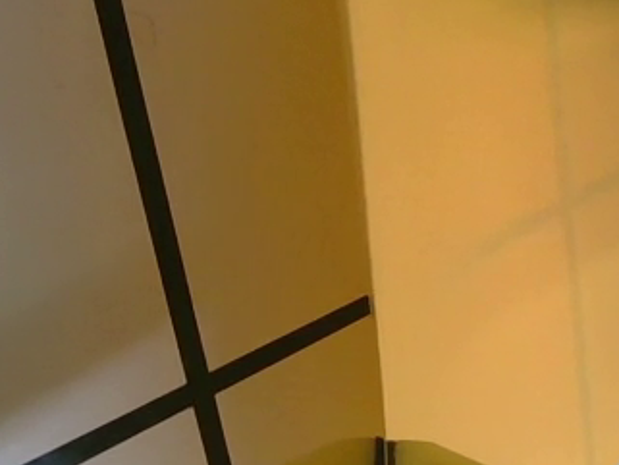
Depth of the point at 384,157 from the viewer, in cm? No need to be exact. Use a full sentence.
From where the picture was taken, the point at 384,157 is about 14 cm away.

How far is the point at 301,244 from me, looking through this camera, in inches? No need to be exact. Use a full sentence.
The z-distance from the camera to the point at 301,244 is 5 in.

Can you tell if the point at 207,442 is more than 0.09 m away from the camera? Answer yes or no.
yes

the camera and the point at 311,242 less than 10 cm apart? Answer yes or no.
no

